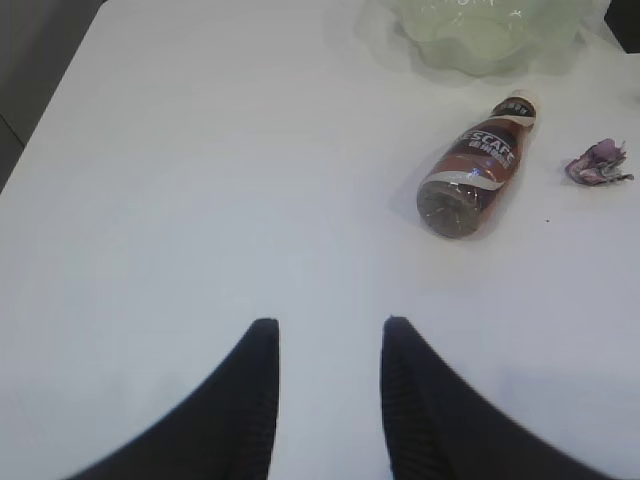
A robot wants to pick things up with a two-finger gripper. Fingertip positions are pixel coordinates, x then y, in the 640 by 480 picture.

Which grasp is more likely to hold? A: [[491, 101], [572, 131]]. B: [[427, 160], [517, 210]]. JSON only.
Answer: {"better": "B", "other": "off_balance"}

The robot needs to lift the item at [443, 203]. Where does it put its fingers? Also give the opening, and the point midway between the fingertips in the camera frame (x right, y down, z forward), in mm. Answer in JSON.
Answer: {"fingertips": [[442, 147], [531, 168]], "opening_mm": 75, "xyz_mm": [140, -56, 421]}

